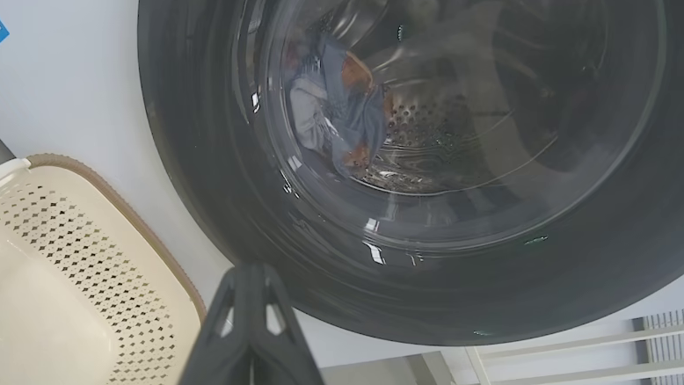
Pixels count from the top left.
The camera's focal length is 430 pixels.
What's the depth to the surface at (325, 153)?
18.6 inches
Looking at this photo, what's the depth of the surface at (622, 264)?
14.9 inches
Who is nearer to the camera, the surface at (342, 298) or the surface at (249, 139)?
the surface at (249, 139)
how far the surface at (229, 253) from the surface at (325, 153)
5.9 inches
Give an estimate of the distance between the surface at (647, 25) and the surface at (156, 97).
14.2 inches
